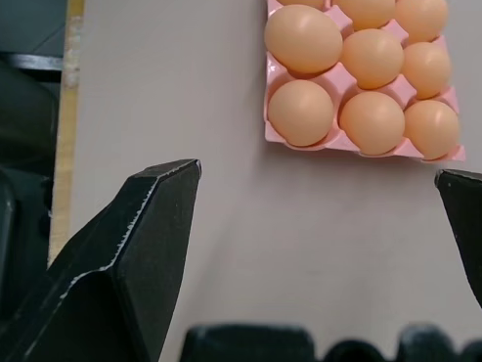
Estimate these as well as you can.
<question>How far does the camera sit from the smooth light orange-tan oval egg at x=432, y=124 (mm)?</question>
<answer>The depth is 239 mm.</answer>
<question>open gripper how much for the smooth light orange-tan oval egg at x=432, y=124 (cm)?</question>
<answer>The smooth light orange-tan oval egg at x=432, y=124: about 3.3 cm.</answer>
